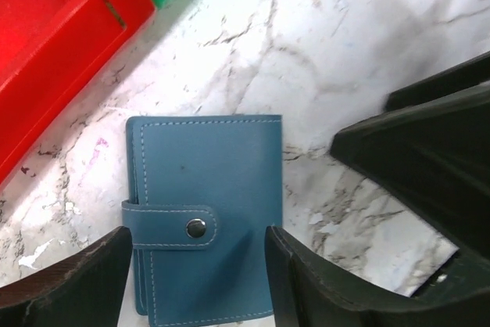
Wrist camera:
The width of the card holder is 8 centimetres.
Looking through the camera, the round metal snap is about 16 centimetres away.
The distance between the lens and the card holder is 16 centimetres.
